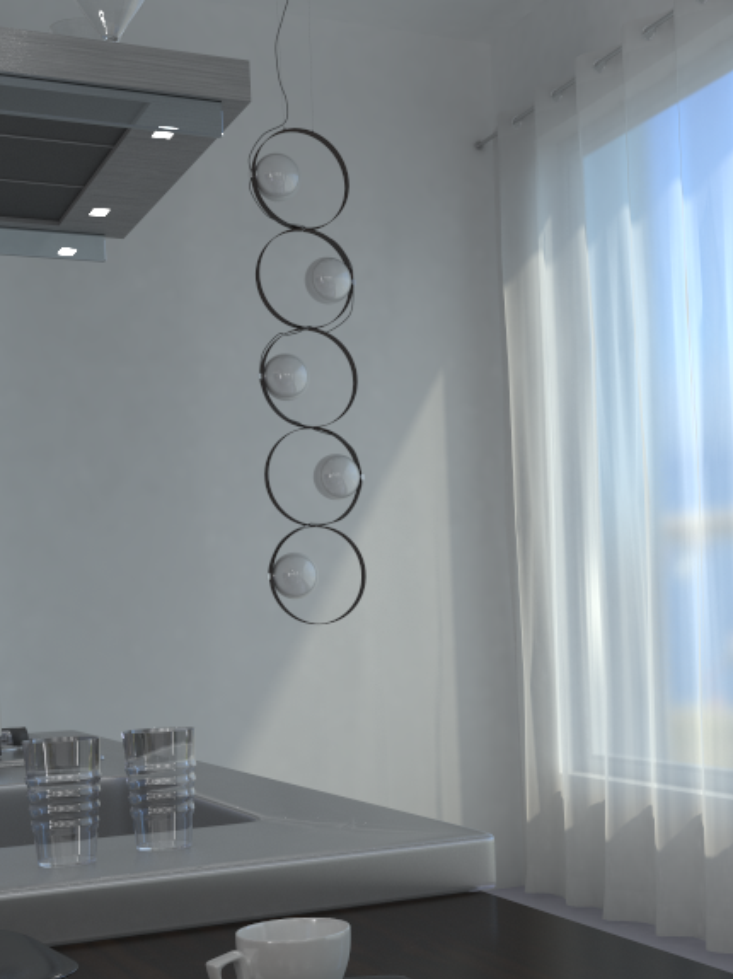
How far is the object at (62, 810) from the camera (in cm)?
144.2
